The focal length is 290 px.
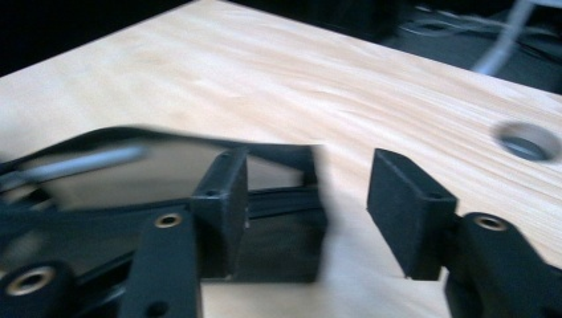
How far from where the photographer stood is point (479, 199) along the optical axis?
0.675 ft

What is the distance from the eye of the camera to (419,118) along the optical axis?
10.60 inches

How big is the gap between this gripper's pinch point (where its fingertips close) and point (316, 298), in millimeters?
94

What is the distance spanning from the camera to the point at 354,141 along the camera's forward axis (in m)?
0.255

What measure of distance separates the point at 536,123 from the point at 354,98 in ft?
0.525

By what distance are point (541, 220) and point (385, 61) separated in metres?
0.226

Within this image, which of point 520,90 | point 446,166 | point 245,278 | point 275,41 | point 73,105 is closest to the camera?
point 245,278

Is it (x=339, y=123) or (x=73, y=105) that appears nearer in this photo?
(x=339, y=123)

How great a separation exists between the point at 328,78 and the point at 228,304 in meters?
0.251

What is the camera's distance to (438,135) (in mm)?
252

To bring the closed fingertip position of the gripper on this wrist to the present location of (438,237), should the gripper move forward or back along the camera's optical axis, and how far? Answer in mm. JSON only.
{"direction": "back", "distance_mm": 38}

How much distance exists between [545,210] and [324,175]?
0.499 ft

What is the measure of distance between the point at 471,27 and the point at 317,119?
1793 millimetres

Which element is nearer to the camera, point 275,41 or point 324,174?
point 324,174

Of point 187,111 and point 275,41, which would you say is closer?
point 187,111

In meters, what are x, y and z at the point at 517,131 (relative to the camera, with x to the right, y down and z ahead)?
(0.206, -0.023, 0.249)

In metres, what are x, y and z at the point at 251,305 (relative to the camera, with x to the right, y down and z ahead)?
(-0.017, 0.086, 0.167)

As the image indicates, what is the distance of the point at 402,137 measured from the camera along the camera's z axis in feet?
0.834

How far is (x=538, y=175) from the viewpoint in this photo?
216 mm

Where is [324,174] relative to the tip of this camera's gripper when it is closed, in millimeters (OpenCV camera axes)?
(26, 6, 119)

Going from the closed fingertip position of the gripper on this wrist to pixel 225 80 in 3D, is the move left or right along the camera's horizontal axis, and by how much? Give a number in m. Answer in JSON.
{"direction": "left", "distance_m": 0.073}

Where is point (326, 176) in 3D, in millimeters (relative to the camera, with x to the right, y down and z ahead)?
(37, 14, 229)

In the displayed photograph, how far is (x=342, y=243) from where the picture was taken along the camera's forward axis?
0.190 metres

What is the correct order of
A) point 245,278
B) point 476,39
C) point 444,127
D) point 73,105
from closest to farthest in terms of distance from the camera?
point 245,278 < point 444,127 < point 73,105 < point 476,39

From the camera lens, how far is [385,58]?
35.0 cm

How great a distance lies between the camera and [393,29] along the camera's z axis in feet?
4.086

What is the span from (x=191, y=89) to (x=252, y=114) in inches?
3.57
